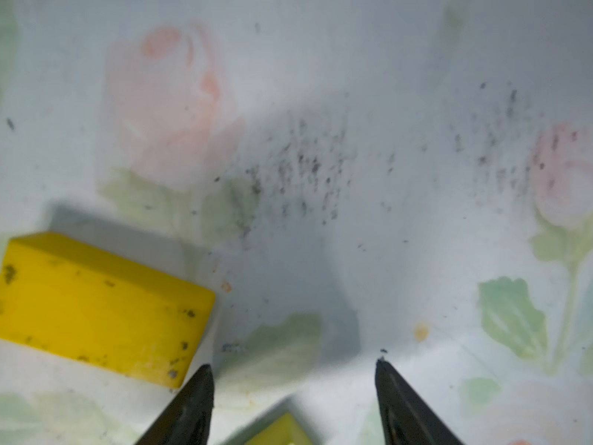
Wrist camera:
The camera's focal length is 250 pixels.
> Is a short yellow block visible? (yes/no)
yes
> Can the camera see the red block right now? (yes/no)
no
